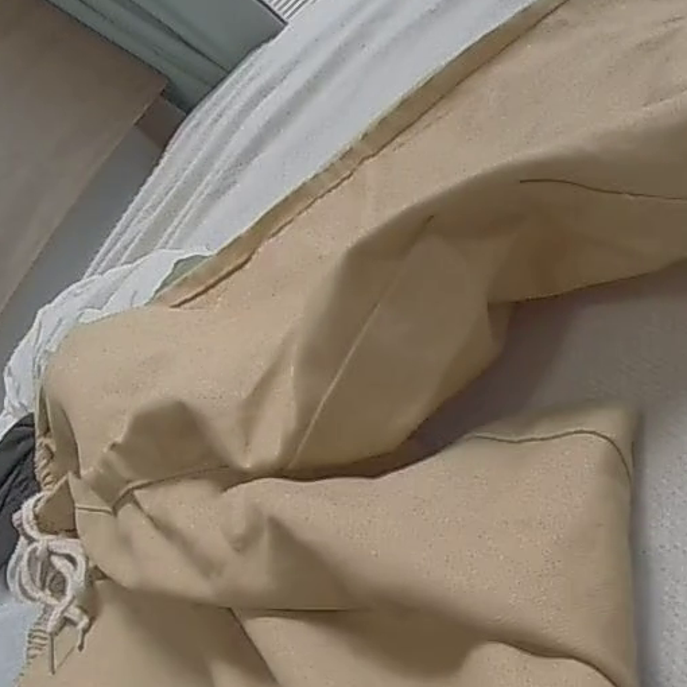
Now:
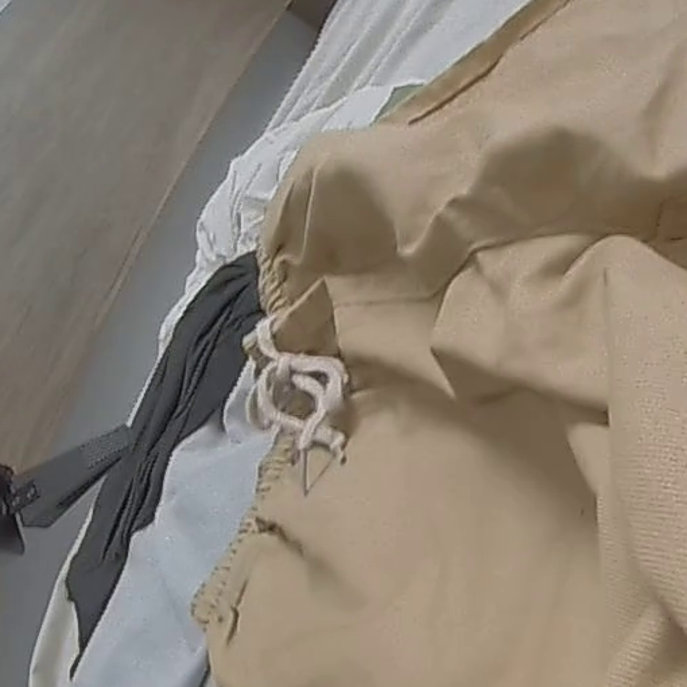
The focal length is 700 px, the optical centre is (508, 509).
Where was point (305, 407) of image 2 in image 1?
[58, 587]
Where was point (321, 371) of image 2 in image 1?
[72, 555]
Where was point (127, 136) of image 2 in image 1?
out of view
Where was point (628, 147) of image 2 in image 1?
[223, 444]
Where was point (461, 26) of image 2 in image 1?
[246, 199]
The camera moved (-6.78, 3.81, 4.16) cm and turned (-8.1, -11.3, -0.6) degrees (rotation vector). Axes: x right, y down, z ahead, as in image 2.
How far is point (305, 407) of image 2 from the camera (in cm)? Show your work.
In image 1: (58, 587)
Lens distortion: too large to triangulate
Depth by eye ≈ 33.3 cm
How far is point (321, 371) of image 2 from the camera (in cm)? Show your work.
In image 1: (72, 555)
Lens distortion: too large to triangulate
Depth by eye ≈ 32.1 cm
